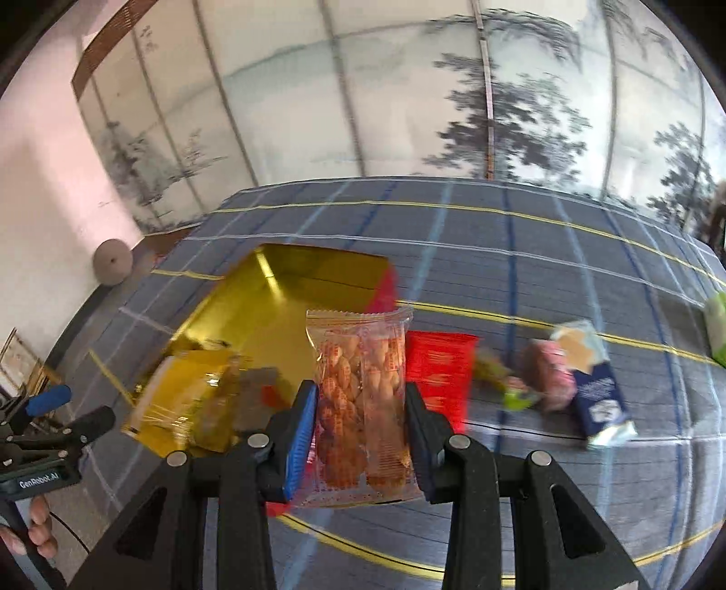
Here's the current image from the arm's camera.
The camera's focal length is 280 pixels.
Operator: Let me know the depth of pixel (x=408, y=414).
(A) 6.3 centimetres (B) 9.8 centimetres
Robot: (B)
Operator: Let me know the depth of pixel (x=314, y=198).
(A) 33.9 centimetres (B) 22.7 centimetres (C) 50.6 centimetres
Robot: (C)
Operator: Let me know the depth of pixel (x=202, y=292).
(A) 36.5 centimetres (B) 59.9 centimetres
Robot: (A)
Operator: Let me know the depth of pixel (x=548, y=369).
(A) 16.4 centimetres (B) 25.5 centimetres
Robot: (A)
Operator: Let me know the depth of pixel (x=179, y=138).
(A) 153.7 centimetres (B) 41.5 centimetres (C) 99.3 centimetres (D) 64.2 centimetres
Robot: (C)
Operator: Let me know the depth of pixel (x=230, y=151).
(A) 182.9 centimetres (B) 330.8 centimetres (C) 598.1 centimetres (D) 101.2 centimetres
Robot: (D)
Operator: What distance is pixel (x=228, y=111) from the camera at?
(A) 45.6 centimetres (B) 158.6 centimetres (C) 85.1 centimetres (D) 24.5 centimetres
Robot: (C)
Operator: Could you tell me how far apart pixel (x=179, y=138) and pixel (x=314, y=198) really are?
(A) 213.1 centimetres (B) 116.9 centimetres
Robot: (B)
